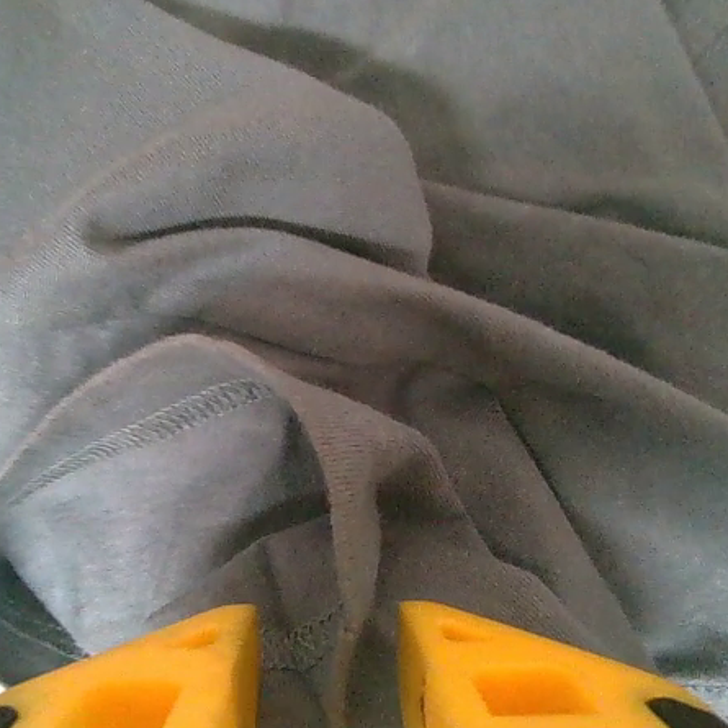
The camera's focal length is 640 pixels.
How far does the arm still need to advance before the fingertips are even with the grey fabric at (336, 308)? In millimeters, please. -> Estimated 47 millimeters.
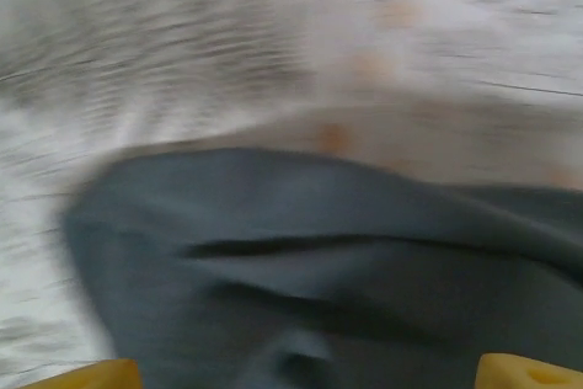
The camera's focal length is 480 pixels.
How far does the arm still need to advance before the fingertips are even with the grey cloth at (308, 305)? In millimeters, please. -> Estimated 120 millimeters.
